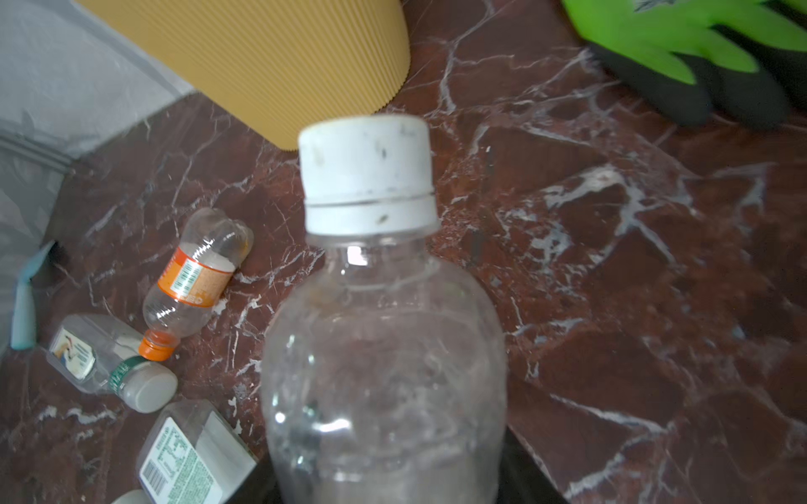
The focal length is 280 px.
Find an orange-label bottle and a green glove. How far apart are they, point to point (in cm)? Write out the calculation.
Orange-label bottle: at (191, 282), depth ≈ 28.3 cm
Green glove: at (702, 55), depth ≈ 18.6 cm
Difference across the image ≈ 42.8 cm
Depth difference = 28.3 − 18.6 = 9.7 cm
Distance = √(difference across the image² + depth difference²) = √(42.8² + 9.7²) = 43.9 cm
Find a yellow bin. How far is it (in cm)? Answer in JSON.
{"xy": [295, 64], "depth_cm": 24.1}
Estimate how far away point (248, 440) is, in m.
0.267
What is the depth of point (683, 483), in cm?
15.3
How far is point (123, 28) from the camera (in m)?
0.203
